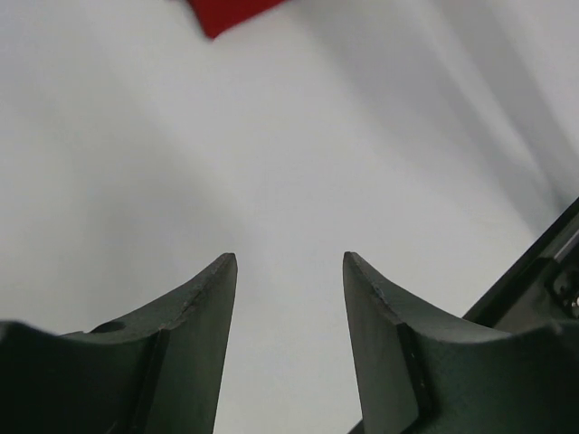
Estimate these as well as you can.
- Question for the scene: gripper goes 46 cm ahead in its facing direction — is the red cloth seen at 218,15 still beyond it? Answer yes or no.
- No
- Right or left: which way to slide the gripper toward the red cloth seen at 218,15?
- Left
